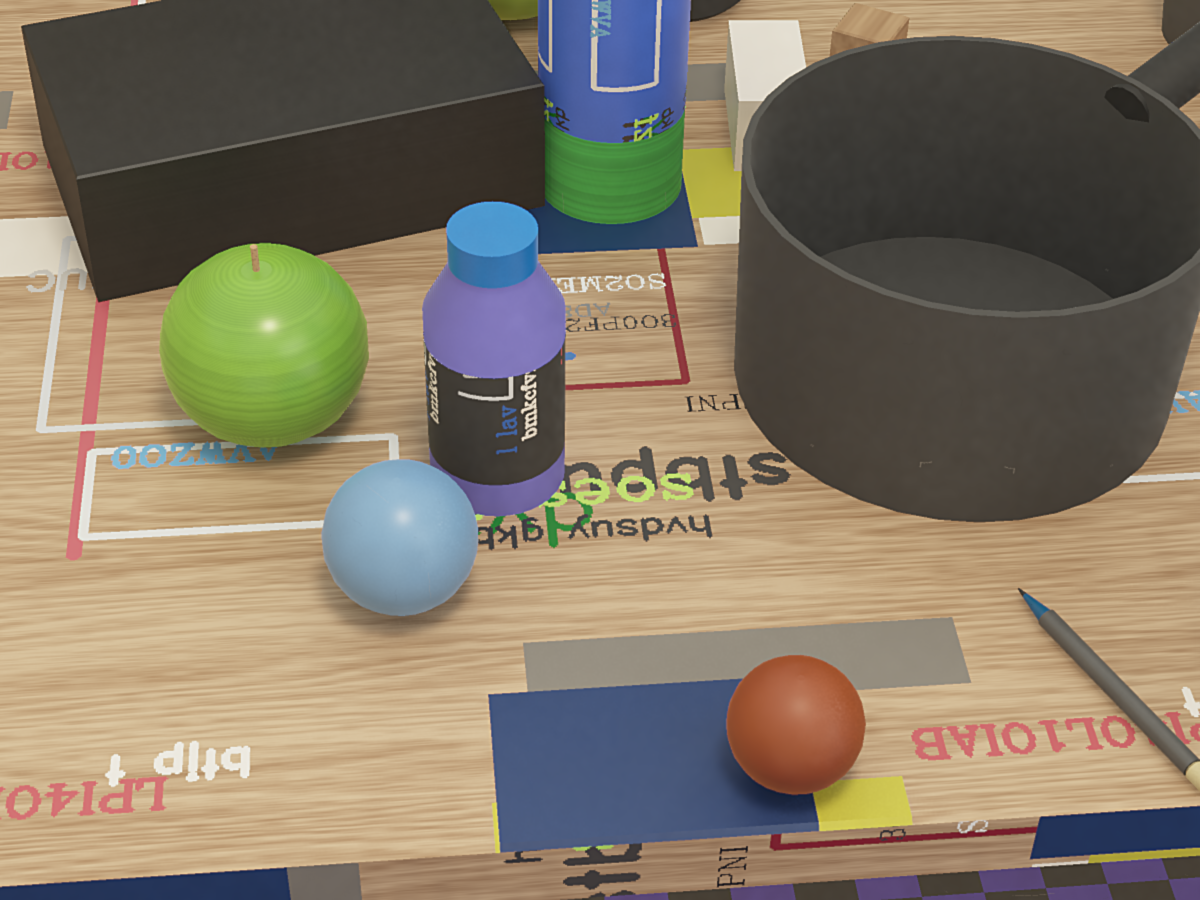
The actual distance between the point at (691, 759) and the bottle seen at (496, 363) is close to 0.145 m.
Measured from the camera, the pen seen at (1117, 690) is 0.713 m away.
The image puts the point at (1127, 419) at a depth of 0.767 m.
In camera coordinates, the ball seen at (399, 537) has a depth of 0.706 m.
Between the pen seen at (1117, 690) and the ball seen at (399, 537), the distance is 0.237 m.
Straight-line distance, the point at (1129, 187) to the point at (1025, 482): 0.142 m.
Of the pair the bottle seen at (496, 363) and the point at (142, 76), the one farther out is the point at (142, 76).
